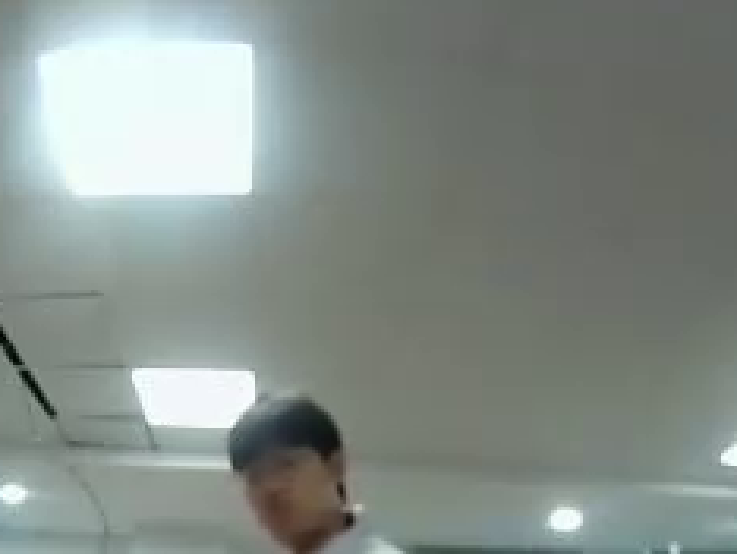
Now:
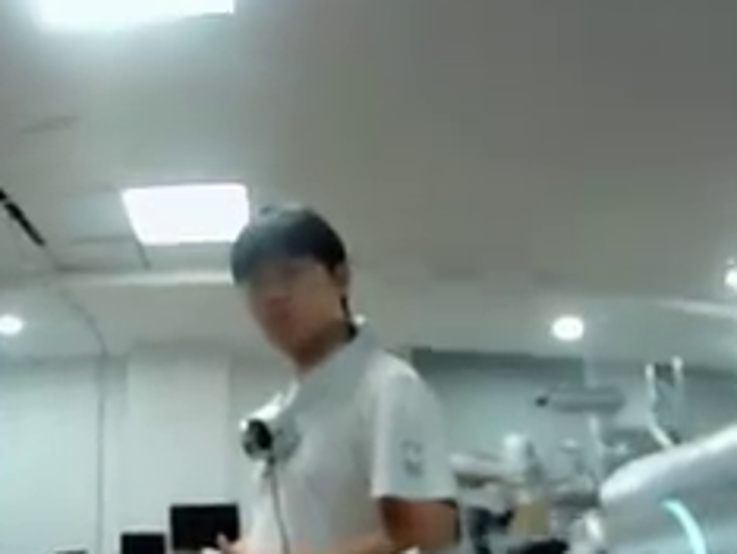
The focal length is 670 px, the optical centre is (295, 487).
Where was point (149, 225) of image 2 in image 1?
[157, 406]
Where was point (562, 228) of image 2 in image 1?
[560, 418]
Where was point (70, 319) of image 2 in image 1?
[75, 494]
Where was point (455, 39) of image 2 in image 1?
[458, 229]
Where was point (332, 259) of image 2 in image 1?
[328, 448]
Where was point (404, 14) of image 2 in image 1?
[411, 204]
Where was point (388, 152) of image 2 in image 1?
[392, 345]
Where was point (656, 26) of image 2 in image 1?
[649, 207]
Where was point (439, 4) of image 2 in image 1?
[444, 194]
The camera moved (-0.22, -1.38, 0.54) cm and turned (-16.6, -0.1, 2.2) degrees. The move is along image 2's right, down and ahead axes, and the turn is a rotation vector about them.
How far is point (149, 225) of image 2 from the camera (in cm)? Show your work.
Match in image 1: (157, 406)
Lens distortion: too large to triangulate
Estimated depth ≈ 317.4 cm
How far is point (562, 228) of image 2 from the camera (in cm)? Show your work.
Match in image 1: (560, 418)
Lens distortion: too large to triangulate
Estimated depth ≈ 326.4 cm
